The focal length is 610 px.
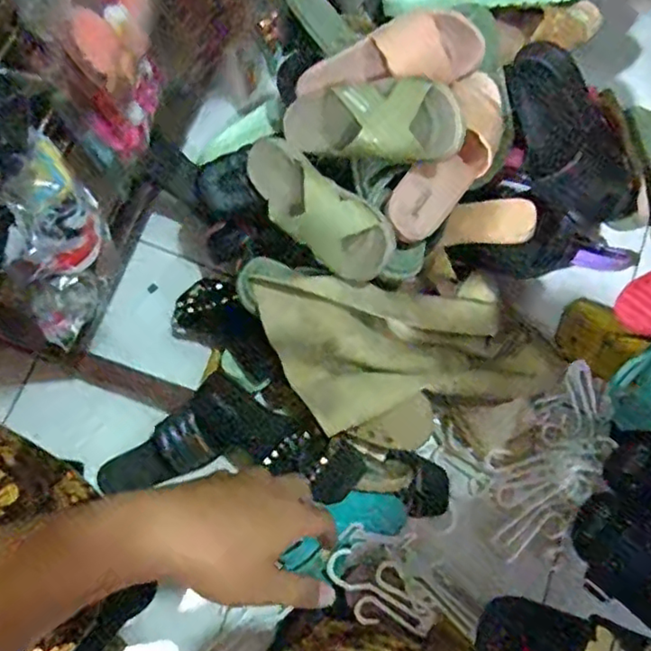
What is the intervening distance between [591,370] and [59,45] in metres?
0.767

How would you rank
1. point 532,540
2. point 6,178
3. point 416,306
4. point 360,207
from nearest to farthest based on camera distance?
point 6,178 → point 360,207 → point 416,306 → point 532,540

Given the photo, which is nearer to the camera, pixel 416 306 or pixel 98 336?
pixel 416 306

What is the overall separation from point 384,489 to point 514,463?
0.216 m

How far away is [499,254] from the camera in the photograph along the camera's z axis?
0.772 m

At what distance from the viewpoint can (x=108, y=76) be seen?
58.4cm

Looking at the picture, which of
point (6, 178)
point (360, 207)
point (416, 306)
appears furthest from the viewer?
point (416, 306)

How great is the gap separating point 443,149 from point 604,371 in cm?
43.8

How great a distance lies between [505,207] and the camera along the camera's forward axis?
763 mm

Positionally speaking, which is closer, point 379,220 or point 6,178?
point 6,178

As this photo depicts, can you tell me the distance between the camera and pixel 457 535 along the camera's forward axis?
2.845ft

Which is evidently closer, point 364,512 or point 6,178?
point 6,178

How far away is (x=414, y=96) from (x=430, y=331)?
0.286 meters

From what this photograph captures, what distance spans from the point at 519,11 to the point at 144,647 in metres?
0.958

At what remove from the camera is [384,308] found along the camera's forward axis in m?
0.762

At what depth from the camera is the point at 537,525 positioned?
86.2 cm

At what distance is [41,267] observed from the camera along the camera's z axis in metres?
0.564

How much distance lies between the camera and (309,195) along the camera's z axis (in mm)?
674

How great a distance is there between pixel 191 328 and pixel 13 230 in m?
0.419

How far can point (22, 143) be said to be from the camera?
0.459 meters

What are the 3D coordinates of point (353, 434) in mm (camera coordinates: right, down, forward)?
(32, 128, 720)

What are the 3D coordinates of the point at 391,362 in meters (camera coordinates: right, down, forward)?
(0.081, 0.046, 0.747)

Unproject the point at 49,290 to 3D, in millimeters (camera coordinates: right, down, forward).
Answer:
(-276, -35, 609)
